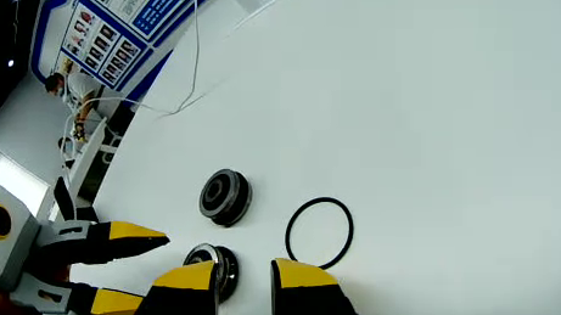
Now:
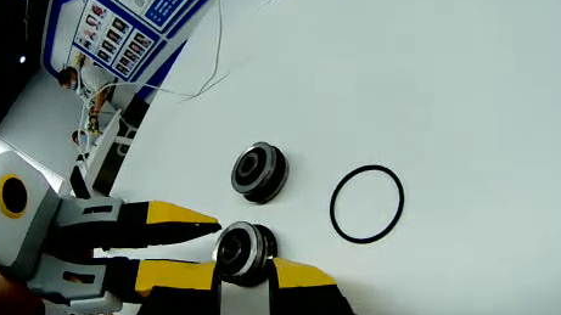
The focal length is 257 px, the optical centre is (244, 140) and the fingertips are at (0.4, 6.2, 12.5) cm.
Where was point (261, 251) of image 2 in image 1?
[222, 272]
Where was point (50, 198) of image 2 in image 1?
[31, 224]
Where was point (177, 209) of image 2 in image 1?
[134, 227]
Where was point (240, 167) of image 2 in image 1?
[206, 192]
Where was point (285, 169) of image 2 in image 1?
[248, 195]
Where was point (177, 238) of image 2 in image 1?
[135, 253]
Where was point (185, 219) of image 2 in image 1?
[140, 234]
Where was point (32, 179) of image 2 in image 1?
[15, 208]
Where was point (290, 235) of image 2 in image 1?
[250, 257]
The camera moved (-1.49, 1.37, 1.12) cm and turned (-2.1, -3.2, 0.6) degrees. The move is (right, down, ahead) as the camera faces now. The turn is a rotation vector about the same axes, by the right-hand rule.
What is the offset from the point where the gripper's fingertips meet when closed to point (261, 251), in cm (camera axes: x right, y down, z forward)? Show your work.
Match in image 1: (222, 272)
Lens distortion: too large to triangulate
Depth: about 13.9 cm
Right of the camera: about 1.0 cm
Down from the camera: about 6.5 cm
Offset = (right, down, depth) - fingertips = (1.0, 6.5, 13.9) - (0.4, 6.2, 12.5) = (0.6, 0.3, 1.4) cm
If I closed now, would that point be between the fingertips? maybe
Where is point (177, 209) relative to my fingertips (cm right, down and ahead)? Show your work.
Match in image 1: (134, 227)
Lens distortion: too large to triangulate
Depth: about 15.6 cm
Right of the camera: about -4.3 cm
Down from the camera: about 4.4 cm
Offset = (right, down, depth) - fingertips = (-4.3, 4.4, 15.6) - (0.4, 6.2, 12.5) = (-4.7, -1.8, 3.1) cm
If I closed now, would that point be between the fingertips? no
